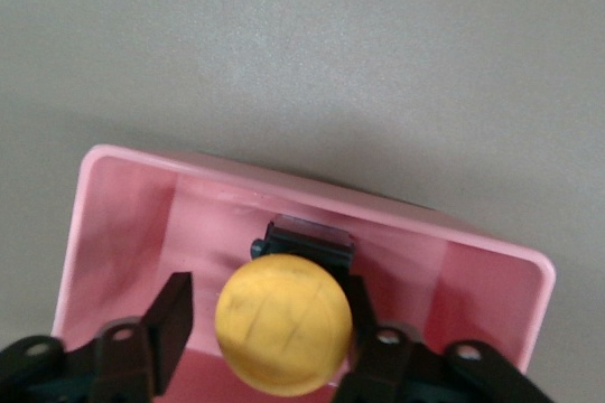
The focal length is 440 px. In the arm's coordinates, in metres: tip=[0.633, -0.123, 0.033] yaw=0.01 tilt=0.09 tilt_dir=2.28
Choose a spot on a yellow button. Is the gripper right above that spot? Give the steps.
Yellow button: at (282, 324)
Going straight down, the gripper lands at: (270, 298)
Offset right in the image ≈ 0.008 m
Offset up in the image ≈ 0.011 m, after correcting for the viewing angle (in raw pixels, the point is below the landing spot)
Image right, in the arm's axes = (cos(yaw), sin(yaw)) = (cos(0.01), sin(0.01)) = (1.000, 0.010)
Image up, in the arm's axes = (-sin(yaw), cos(yaw)) = (-0.010, 1.000)
Move = offset right × image right + offset up × image up = 0.008 × (1.000, 0.010) + 0.011 × (-0.010, 1.000) = (0.008, 0.011) m
Target = tip + move = (0.633, -0.123) + (0.008, 0.011) = (0.641, -0.112) m
Length of the move = √(0.008² + 0.011²) = 0.014 m
Lined up (within 0.02 m)? 0.014 < 0.02, so yes
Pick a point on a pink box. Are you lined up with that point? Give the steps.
Pink box: at (129, 206)
Going straight down, the gripper lands at: (270, 298)
Offset right in the image ≈ -0.052 m
Offset up in the image ≈ 0.036 m
Image right, in the arm's axes = (cos(yaw), sin(yaw)) = (cos(0.01), sin(0.01)) = (1.000, 0.010)
Image up, in the arm's axes = (-sin(yaw), cos(yaw)) = (-0.010, 1.000)
Move = offset right × image right + offset up × image up = -0.052 × (1.000, 0.010) + 0.036 × (-0.010, 1.000) = (-0.052, 0.035) m
Target = tip + move = (0.633, -0.123) + (-0.052, 0.035) = (0.581, -0.088) m
Length of the move = √((-0.052)² + 0.035²) = 0.063 m
Lined up (within 0.02 m)? 0.063 ≥ 0.02, so no
